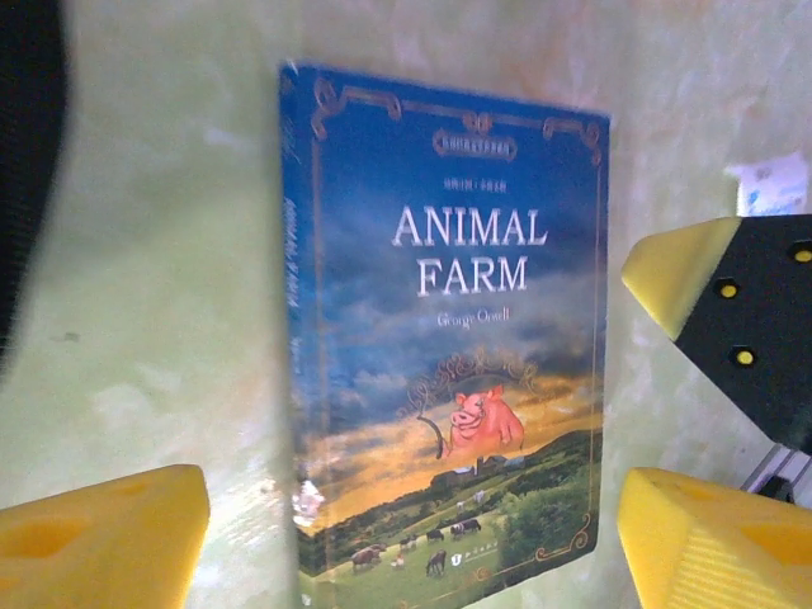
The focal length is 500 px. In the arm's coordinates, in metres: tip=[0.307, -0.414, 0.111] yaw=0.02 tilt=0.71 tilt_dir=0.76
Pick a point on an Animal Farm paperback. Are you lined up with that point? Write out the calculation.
Animal Farm paperback: at (444, 355)
Where the gripper would land if it went straight down: (271, 376)
Offset right in the picture: about 0.064 m
Offset up in the picture: about 0.005 m
Picture right, in the arm's axes = (cos(yaw), sin(yaw)) = (cos(0.02), sin(0.02)) = (1.000, 0.020)
Picture up, in the arm's axes = (-sin(yaw), cos(yaw)) = (-0.020, 1.000)
Move = offset right * picture right + offset up * picture up = 0.064 * (1.000, 0.020) + 0.005 * (-0.020, 1.000) = (0.064, 0.006) m
New position = tip + move = (0.307, -0.414) + (0.064, 0.006) = (0.371, -0.408) m
Distance to move = sqrt(0.064^2 + 0.006^2) = 0.064 m
Lined up (within 0.02 m)? 0.064 >= 0.02, so no
